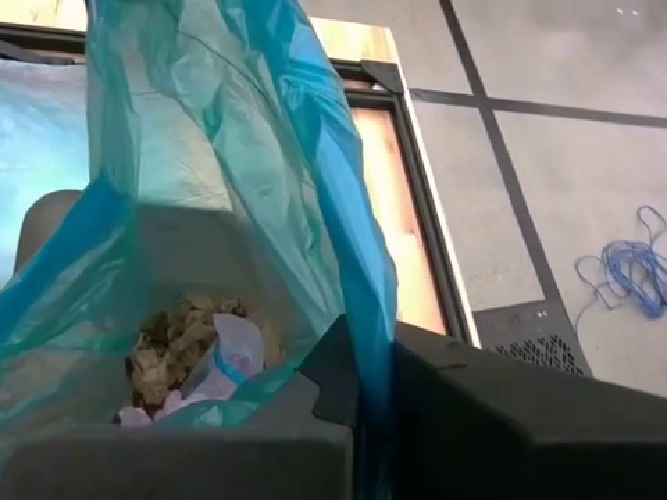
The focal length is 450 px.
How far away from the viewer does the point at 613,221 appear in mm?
1926

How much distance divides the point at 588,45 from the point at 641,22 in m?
0.593

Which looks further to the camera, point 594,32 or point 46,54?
point 594,32

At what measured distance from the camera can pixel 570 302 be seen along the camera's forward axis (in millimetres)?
1661

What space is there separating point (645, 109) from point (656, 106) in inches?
3.91

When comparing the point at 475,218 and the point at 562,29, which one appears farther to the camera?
the point at 562,29

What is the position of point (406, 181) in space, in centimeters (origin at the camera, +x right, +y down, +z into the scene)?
(10.0, -9.5, 62.9)

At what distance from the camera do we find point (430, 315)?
547 mm

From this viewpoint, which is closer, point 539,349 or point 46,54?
point 46,54

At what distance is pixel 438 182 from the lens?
172.5cm

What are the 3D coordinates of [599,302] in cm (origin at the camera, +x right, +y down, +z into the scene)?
(98.6, 19.4, 170.4)

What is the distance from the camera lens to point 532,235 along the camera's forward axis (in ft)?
5.757

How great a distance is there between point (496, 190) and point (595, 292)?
1.718 ft

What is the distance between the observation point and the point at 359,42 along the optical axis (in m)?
0.730

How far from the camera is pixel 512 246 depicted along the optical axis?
1.699 m

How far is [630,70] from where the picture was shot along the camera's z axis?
250.5 cm

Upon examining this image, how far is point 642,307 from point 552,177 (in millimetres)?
614
